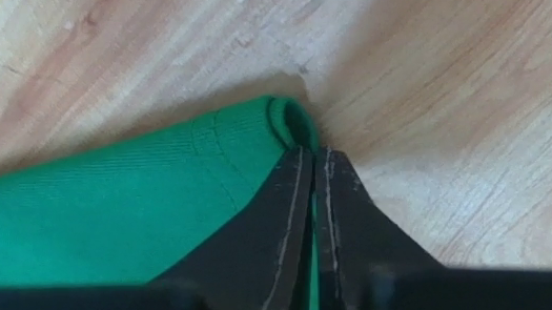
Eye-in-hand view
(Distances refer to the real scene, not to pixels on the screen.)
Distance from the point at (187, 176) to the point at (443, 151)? It comes to 63 millimetres.
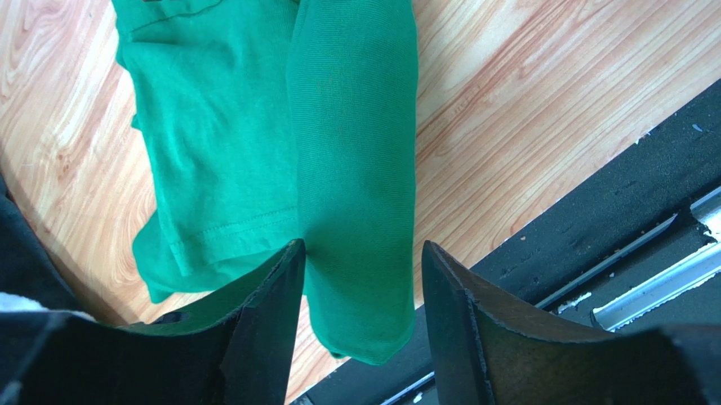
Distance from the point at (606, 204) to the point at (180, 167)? It comes to 234 millimetres.
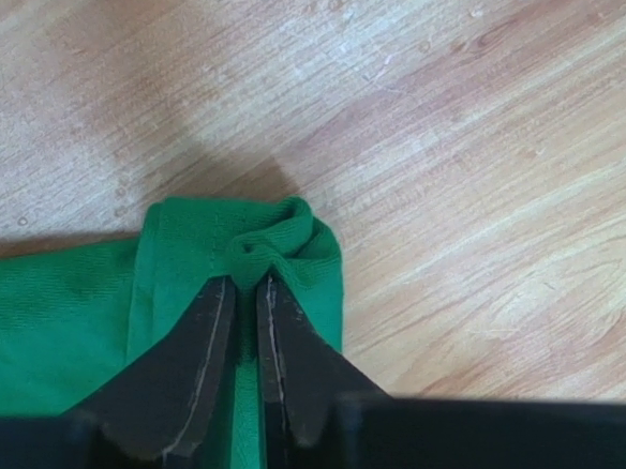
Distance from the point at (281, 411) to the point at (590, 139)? It comes to 140 millimetres.
